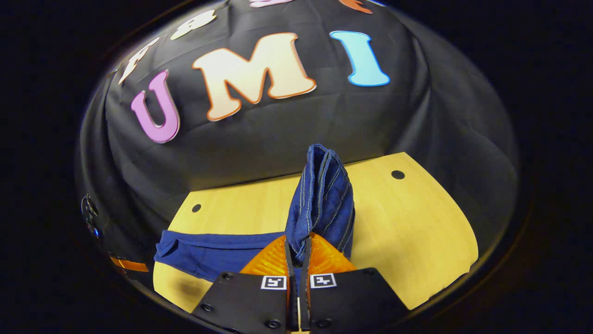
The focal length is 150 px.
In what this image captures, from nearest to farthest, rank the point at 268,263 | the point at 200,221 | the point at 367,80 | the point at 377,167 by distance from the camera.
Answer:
the point at 268,263 → the point at 367,80 → the point at 200,221 → the point at 377,167

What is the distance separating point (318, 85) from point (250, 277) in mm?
508

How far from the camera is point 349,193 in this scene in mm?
167

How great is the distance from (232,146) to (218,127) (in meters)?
0.093

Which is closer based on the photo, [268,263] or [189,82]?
[268,263]

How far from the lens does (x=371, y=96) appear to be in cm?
42.1

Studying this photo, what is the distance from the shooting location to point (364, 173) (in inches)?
21.44

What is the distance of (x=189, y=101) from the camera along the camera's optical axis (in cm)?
34.7

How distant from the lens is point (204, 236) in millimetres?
392

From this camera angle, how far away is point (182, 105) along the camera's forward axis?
348mm

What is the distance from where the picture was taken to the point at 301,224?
0.130m

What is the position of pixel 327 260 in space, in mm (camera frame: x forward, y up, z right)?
(88, -72, 22)

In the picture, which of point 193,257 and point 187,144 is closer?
point 193,257

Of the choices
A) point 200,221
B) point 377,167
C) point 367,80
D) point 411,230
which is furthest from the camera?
point 377,167

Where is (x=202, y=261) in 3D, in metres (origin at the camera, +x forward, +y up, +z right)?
(0.298, -0.306, -0.278)

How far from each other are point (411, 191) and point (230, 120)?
0.664 m

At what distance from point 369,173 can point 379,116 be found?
258 mm

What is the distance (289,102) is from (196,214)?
61.1cm

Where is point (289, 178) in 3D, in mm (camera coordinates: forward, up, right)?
(616, -33, -28)

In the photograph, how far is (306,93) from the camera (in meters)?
0.408

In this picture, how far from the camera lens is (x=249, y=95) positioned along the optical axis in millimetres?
385

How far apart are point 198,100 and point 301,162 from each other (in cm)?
45.4

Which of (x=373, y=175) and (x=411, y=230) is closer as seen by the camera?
(x=411, y=230)
